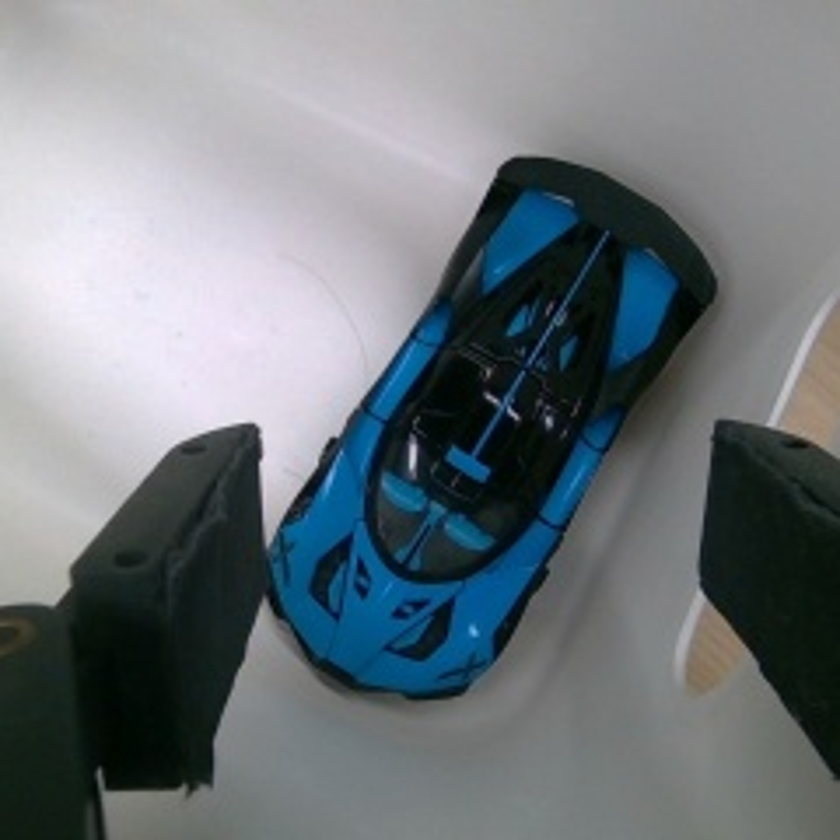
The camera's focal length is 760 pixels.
What's the overall length of the blue toy car at <439, 498>? (Unit: mm) Roughly is fine. Return JSON.
Answer: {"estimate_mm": 152}
distance from camera to the blue toy car at <439, 498>? (Unit: mm) Roughly is fine. Return JSON.
Answer: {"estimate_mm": 197}
With the gripper opened to 50 mm, will the blue toy car at <439, 498> fit between the fingers? Return JSON.
Answer: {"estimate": false}
